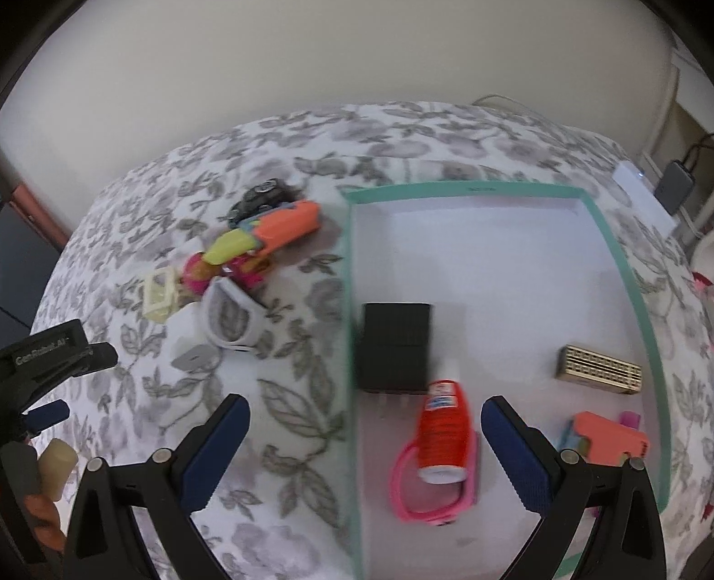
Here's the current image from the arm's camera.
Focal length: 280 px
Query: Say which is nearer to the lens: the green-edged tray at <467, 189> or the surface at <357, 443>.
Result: surface at <357, 443>
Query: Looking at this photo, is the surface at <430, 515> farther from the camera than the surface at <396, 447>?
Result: no
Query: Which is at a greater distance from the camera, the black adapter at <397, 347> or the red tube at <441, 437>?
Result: black adapter
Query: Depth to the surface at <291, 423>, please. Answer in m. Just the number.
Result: 0.167
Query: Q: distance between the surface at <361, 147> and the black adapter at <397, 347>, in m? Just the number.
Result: 0.251
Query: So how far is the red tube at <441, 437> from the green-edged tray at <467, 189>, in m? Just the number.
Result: 0.193
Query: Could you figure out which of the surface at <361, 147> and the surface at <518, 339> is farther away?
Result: surface at <361, 147>
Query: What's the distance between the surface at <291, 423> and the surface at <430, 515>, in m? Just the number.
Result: 0.106
